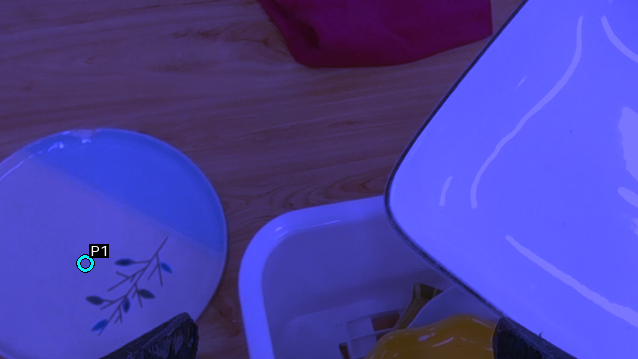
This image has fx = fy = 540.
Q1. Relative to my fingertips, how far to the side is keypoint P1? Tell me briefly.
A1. Approximately 8.1 inches to the left.

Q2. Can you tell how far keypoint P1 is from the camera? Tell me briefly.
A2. Somewhere near 16.8 inches.

